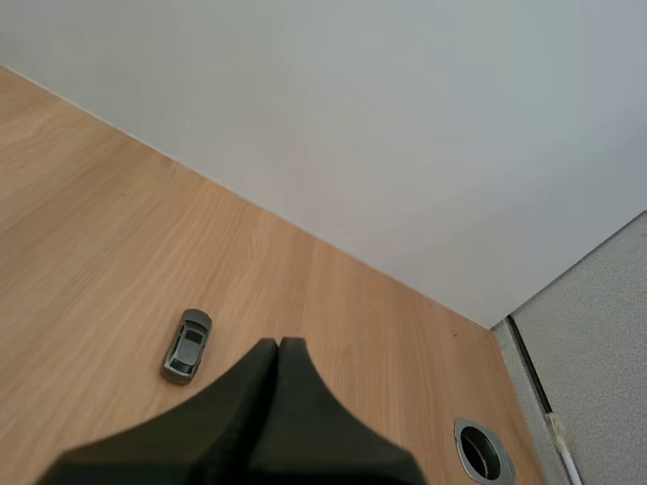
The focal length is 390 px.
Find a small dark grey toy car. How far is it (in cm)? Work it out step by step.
Location: (180, 364)
Edge pixels: (172, 340), (203, 353)
Apparent span = √((203 − 172)² + (353 − 340)²) = 34 px
Real span ≈ 2.6 cm
Distance = focal length × real span ÷ apparent span = 390 × 2.6 ÷ 34 = 29.8 cm
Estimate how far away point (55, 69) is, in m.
0.44
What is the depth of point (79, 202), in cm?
36.6
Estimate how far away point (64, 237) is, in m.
0.33
